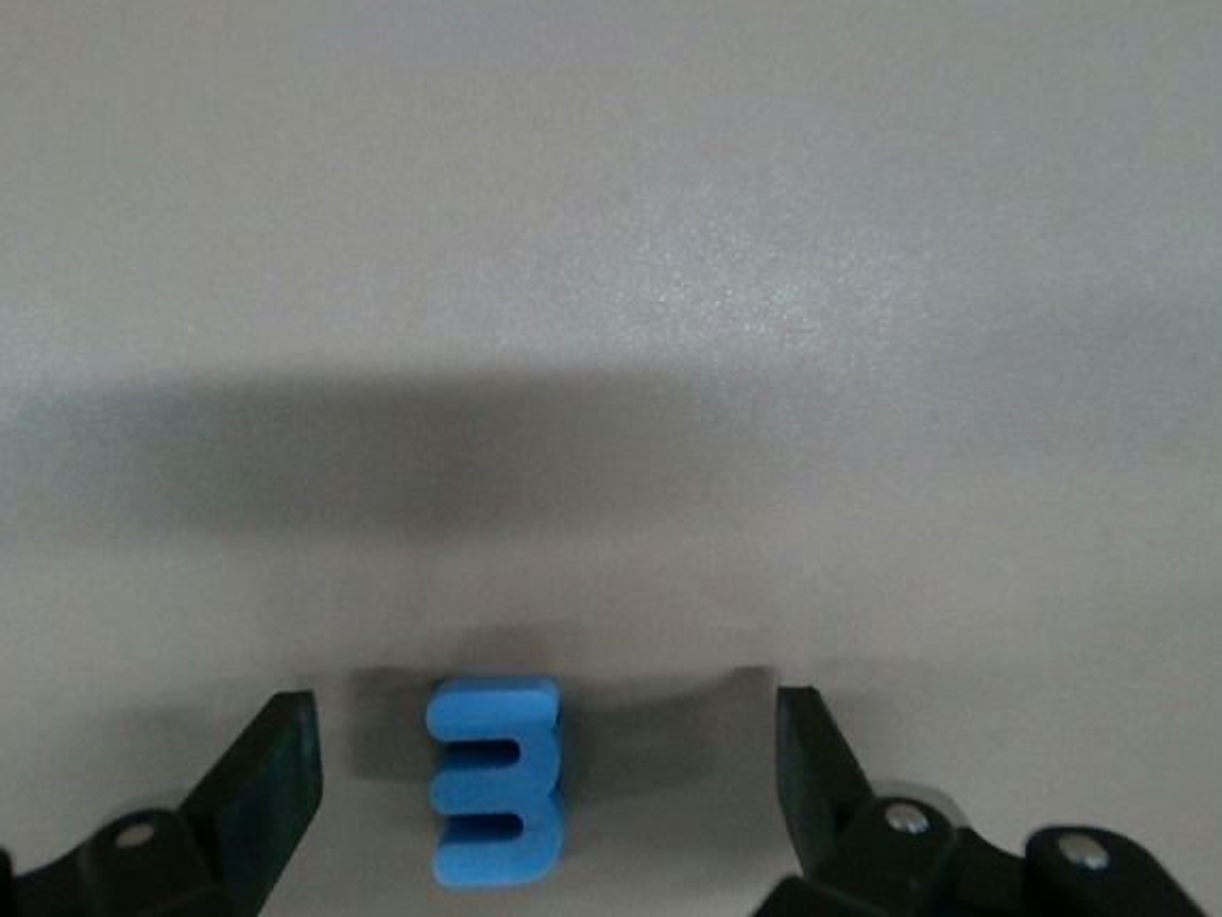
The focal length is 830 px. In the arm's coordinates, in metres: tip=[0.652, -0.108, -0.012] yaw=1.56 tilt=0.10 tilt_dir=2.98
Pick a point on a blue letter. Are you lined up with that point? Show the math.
Blue letter: at (494, 781)
Going straight down, the gripper lands at: (548, 708)
Error right in the image: about -0.010 m
Error up in the image: about -0.008 m
Image right, in the arm's axes = (cos(yaw), sin(yaw)) = (cos(1.56), sin(1.56)) = (0.011, 1.000)
Image up, in the arm's axes = (-sin(yaw), cos(yaw)) = (-1.000, 0.011)
Move = error right * image right + error up * image up = -0.010 * (0.011, 1.000) + (-0.008) * (-1.000, 0.011) = (0.008, -0.010) m
Goal = tip + move = (0.652, -0.108) + (0.008, -0.010) = (0.660, -0.118) m
Distance to move = sqrt(0.008^2 + (-0.010)^2) = 0.013 m
Lined up (within 0.02 m)? 0.013 < 0.02, so yes
